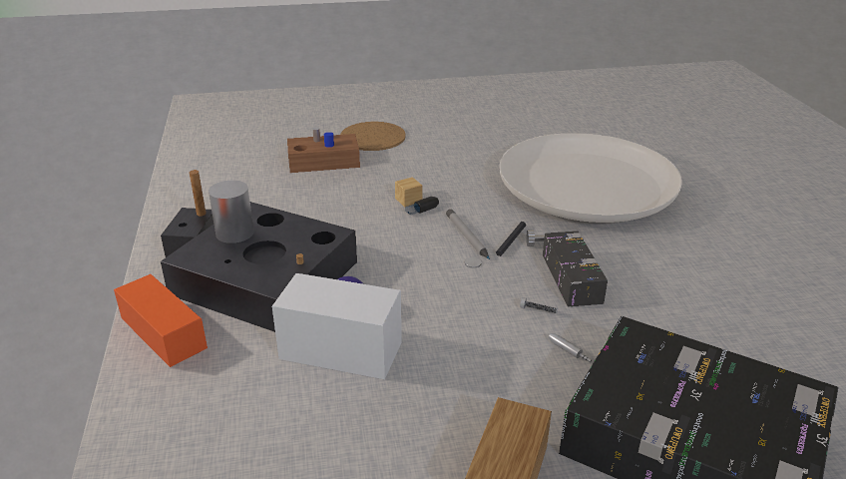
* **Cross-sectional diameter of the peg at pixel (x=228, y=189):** 4.1 cm
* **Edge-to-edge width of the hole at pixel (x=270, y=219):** 3.1 cm
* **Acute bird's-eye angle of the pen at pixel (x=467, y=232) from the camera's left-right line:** 68°
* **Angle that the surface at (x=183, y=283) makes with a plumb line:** 0°
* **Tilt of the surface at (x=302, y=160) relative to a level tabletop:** 90°
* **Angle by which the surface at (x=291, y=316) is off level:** 90°
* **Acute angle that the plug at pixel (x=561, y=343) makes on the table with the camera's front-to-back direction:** 42°
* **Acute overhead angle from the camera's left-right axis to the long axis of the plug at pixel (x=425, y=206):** 36°
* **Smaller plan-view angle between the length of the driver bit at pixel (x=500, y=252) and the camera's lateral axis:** 62°
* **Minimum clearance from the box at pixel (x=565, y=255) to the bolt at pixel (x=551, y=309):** 1.7 cm
